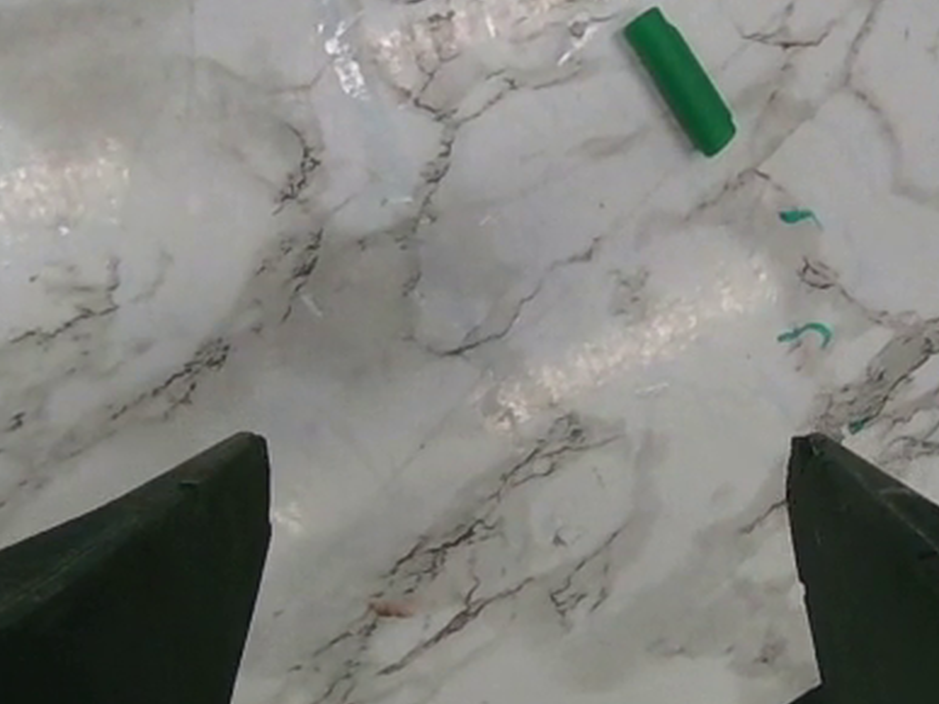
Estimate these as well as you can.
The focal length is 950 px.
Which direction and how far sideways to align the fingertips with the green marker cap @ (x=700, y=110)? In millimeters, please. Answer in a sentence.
It's 42 mm to the right.
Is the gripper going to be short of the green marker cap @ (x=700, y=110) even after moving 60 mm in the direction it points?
Yep.
